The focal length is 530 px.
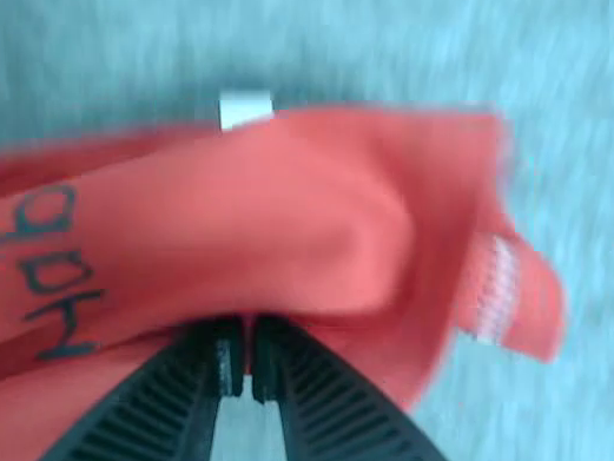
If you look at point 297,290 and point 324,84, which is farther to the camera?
point 324,84

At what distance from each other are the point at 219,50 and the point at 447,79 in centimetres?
7.0

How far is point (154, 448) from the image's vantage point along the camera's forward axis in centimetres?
8.6

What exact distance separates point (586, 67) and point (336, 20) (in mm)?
80

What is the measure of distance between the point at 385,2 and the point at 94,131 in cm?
9.7

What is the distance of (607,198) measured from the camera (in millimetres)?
166

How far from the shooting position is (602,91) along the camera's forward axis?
0.556ft

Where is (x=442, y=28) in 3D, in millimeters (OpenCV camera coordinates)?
(42, -63, 167)

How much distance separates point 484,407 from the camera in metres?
0.158

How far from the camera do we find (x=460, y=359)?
158mm

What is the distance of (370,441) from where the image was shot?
87 millimetres

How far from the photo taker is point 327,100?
0.531 feet

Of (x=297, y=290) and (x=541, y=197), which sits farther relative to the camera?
(x=541, y=197)

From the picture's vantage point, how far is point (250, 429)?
0.154m

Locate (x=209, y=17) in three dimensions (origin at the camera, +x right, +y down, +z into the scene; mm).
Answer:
(-30, -65, 162)

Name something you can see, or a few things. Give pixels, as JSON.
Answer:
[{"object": "small white tag", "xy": [245, 106]}, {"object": "red shirt", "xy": [285, 221]}]
